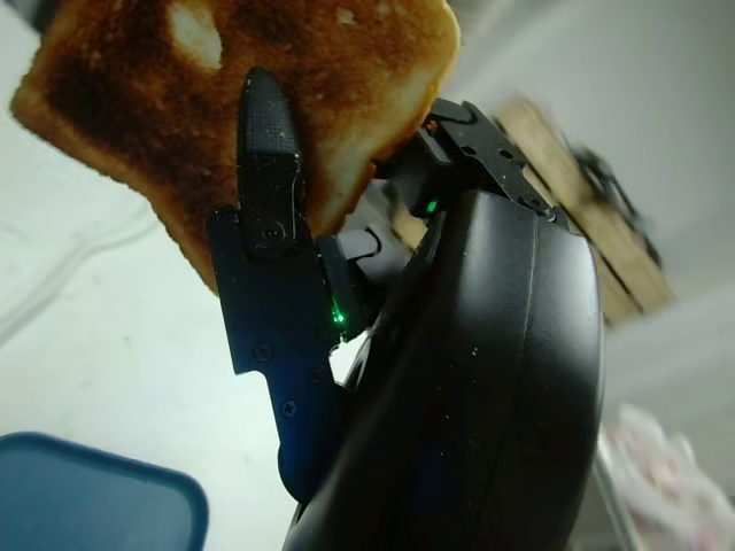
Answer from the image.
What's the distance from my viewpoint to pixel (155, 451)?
276 mm
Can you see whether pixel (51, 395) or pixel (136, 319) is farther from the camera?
Pixel (136, 319)
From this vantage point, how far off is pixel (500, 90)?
3090 mm
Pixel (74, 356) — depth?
272 mm
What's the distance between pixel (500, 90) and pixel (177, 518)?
3651 mm
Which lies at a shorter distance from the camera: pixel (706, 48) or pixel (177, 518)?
Pixel (177, 518)
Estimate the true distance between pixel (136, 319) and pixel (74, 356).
60 mm
